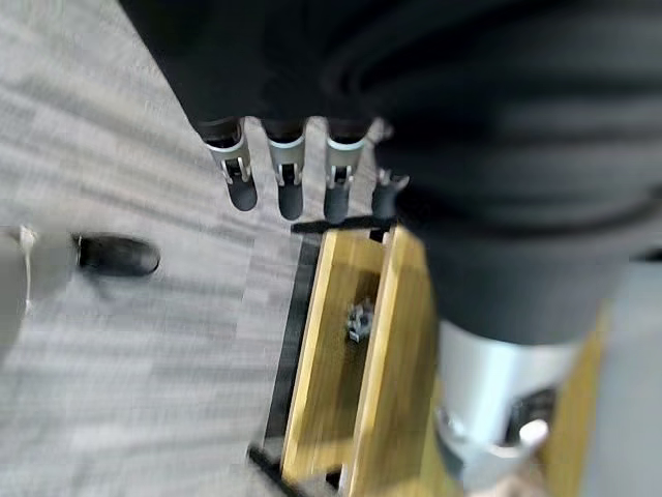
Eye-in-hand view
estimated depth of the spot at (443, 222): 0.072 m
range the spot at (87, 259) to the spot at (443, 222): 0.619 m
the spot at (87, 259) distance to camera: 0.519 m
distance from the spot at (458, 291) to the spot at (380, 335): 0.503 m
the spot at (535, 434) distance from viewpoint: 0.121 m
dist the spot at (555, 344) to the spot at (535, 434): 0.051 m
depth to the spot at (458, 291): 0.091 m
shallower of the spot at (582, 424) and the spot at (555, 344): the spot at (555, 344)
